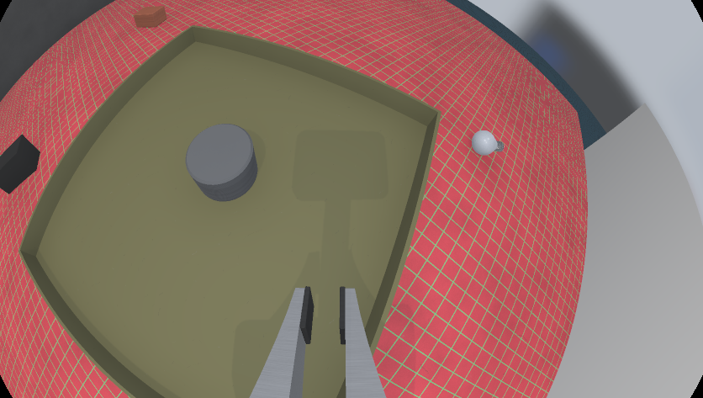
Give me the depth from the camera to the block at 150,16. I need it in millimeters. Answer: It's 199 mm away.
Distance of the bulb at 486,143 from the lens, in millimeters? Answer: 215 mm from the camera.
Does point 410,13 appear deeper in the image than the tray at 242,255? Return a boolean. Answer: True
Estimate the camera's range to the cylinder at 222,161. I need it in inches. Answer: 5.3 in from the camera.
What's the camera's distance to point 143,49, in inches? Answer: Point 143,49 sits about 7.8 in away.
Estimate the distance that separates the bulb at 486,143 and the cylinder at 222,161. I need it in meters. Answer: Roughly 0.231 m in a straight line.
